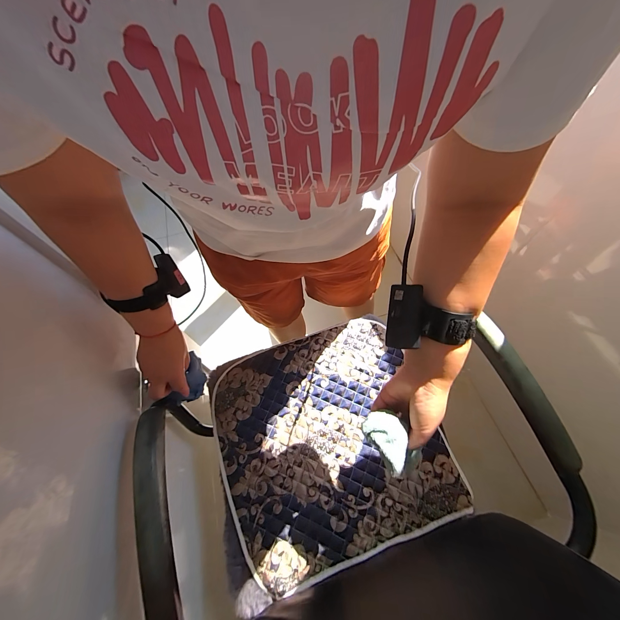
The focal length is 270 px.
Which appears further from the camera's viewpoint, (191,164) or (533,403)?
(533,403)

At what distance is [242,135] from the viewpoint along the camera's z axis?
0.17 meters

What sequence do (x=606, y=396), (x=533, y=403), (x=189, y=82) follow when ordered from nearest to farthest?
(x=189, y=82), (x=533, y=403), (x=606, y=396)

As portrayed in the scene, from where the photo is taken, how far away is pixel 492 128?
0.21 metres

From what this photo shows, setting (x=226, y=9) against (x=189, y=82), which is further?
(x=189, y=82)

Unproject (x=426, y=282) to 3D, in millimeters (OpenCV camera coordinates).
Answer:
(128, -30, 297)

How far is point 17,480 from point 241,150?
2.527 feet

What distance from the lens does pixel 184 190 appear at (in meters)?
0.20

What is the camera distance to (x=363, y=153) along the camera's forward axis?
0.17 metres

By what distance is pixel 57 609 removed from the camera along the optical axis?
0.49m

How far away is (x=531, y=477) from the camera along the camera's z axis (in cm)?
86.7

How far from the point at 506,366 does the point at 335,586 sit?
0.48 meters

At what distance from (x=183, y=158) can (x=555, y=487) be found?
1.23 metres

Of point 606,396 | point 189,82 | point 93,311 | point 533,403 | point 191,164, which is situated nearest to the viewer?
point 189,82

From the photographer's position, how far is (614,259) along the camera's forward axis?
1.02 meters

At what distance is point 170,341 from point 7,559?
50.9 centimetres

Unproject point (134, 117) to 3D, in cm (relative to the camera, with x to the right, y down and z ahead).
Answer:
(-9.9, -10.8, 15.2)

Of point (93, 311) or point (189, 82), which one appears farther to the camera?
point (93, 311)

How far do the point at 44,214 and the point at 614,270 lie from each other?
1.60 meters

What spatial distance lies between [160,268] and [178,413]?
0.28 m

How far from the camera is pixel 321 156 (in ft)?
0.57

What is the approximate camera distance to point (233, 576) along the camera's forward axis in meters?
0.46

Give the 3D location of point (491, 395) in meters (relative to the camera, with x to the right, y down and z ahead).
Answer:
(0.655, 0.309, 0.974)
